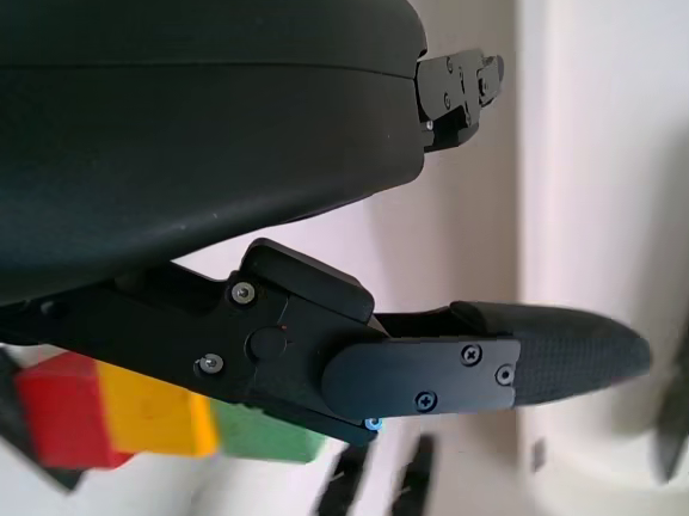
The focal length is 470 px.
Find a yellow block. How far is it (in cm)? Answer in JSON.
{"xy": [158, 417], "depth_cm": 20.8}
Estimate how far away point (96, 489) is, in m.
0.266
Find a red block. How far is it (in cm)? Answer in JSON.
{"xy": [60, 393], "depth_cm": 21.3}
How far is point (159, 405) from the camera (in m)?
0.206
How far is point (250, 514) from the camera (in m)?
0.434
